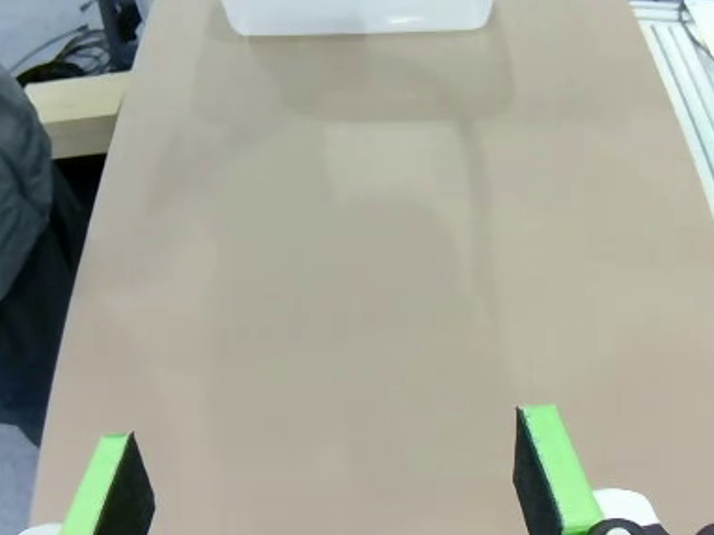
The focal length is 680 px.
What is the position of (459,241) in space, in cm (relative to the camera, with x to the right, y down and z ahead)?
(8.9, -2.2, 58.7)

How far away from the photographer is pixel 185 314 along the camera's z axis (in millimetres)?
559

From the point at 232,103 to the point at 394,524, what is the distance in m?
0.445

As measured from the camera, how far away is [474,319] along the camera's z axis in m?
0.549

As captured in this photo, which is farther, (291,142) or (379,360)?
(291,142)

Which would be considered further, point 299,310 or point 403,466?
point 299,310

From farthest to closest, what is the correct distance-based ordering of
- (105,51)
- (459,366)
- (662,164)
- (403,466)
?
1. (105,51)
2. (662,164)
3. (459,366)
4. (403,466)

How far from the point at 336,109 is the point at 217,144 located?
0.411 feet

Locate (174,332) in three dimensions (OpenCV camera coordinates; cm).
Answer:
(-15.2, 5.5, 55.0)

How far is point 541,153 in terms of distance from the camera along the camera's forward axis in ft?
2.083

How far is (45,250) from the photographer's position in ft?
2.509

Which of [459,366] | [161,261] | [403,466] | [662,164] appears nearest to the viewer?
[403,466]

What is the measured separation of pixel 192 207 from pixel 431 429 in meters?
0.296

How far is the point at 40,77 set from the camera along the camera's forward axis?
6.243ft

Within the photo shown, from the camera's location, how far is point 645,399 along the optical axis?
50.6cm

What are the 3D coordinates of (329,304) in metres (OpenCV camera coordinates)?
(-0.023, 0.031, 0.559)

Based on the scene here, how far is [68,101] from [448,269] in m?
1.408

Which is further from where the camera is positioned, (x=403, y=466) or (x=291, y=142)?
(x=291, y=142)

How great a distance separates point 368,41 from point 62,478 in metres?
0.541

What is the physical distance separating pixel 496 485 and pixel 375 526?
94 mm

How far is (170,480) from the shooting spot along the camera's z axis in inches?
19.14

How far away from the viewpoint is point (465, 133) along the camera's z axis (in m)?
0.651

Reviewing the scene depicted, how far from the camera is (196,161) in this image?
25.38 inches
